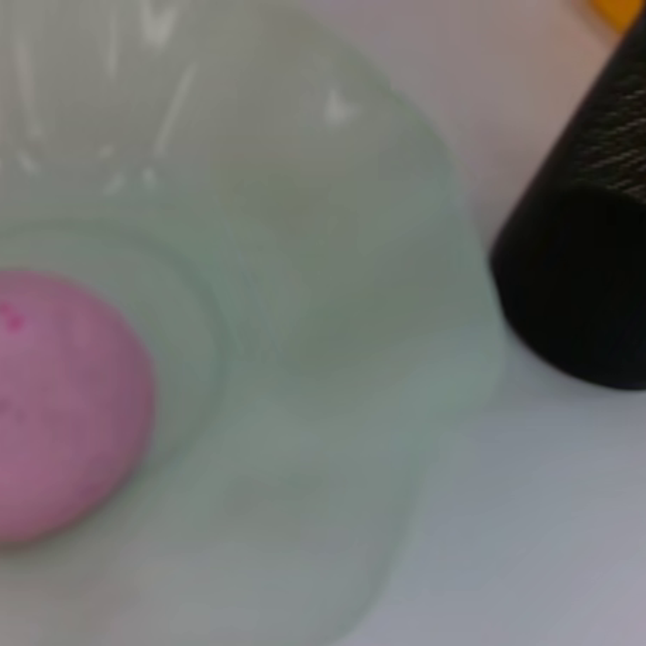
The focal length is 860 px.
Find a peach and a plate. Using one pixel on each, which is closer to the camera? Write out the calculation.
Peach: pixel (11, 406), depth ≈ 19.6 cm
Plate: pixel (329, 270), depth ≈ 26.3 cm
Compare the depths: 19.6 < 26.3
Closer to the camera: peach
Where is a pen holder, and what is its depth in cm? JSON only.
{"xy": [632, 270], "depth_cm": 23.5}
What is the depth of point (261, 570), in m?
0.230
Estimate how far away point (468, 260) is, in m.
0.237
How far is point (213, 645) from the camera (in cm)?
21.8
